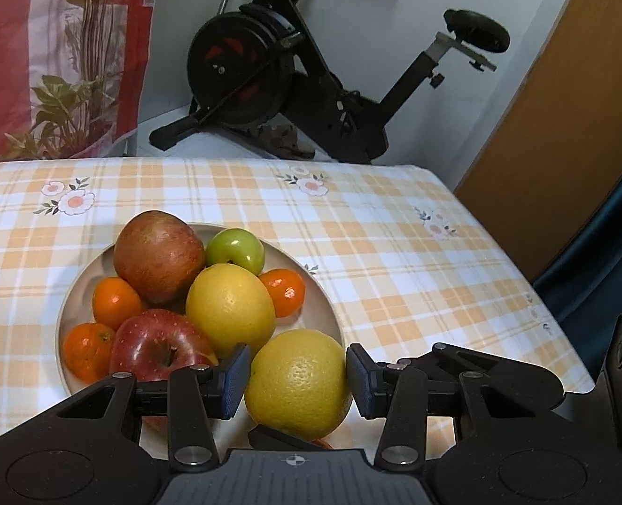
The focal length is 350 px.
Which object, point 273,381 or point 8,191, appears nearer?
point 273,381

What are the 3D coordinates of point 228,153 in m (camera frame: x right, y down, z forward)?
(-0.318, -0.387, 1.301)

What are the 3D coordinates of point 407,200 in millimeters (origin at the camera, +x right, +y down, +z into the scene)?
(134, -73, 474)

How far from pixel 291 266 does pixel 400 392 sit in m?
0.200

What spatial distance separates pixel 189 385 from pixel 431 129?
1390mm

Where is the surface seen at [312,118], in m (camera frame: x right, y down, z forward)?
(0.007, -0.468, 1.169)

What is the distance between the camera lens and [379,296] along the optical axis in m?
0.324

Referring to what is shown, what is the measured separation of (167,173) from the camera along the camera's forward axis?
35.5cm

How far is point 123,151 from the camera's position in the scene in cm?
90.1

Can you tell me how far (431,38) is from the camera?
1.065m

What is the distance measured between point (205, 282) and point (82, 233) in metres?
0.150

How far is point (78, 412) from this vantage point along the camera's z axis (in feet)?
0.229

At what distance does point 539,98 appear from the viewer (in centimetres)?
57.9

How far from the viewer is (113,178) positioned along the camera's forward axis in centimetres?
32.3

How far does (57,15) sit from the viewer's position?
415 millimetres

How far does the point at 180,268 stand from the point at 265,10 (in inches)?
44.92

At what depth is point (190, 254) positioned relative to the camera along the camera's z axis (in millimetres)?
224

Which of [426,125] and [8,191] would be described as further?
[426,125]

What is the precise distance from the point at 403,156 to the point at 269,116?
1.850 ft

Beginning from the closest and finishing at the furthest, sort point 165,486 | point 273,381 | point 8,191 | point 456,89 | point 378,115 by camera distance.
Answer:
point 165,486 < point 273,381 < point 8,191 < point 378,115 < point 456,89

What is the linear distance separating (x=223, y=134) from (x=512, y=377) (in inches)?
55.47

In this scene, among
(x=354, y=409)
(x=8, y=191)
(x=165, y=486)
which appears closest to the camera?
(x=165, y=486)
